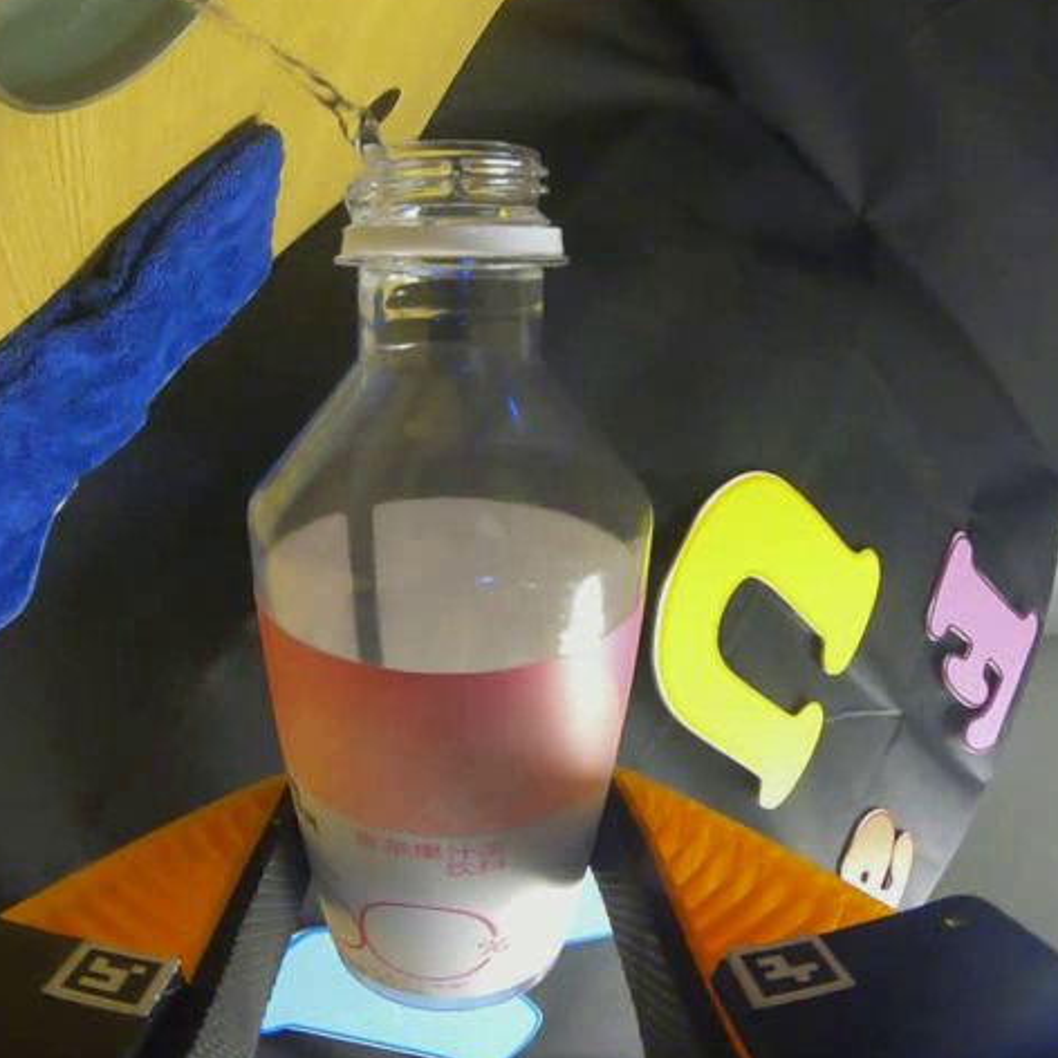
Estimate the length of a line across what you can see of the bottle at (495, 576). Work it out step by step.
True span ≈ 5.5 cm
Endpoints: (256, 576), (644, 576)
Apparent span = 644 - 256 = 388 px
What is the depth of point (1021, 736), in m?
0.788
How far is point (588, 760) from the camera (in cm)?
10.5
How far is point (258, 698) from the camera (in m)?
0.477
